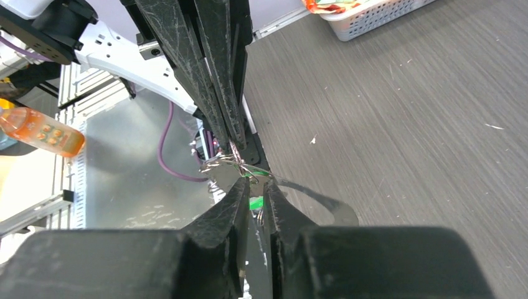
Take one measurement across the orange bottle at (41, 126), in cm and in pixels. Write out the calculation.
True size ≈ 7.7 cm
Opposite edges: (34, 145), (46, 115)
Size in the image = √((46 − 34)² + (145 − 115)²) = 32 px
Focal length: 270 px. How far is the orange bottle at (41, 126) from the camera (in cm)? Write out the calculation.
Distance from the camera = focal length × true size ÷ size in the image = 270 × 7.7 ÷ 32 = 65.0 cm
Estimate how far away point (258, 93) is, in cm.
61.5
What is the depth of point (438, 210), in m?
0.417
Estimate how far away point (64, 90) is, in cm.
87.9
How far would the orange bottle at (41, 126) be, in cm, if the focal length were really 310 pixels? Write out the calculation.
Distance from the camera = focal length × true size ÷ size in the image = 310 × 7.7 ÷ 32 = 74.6 cm
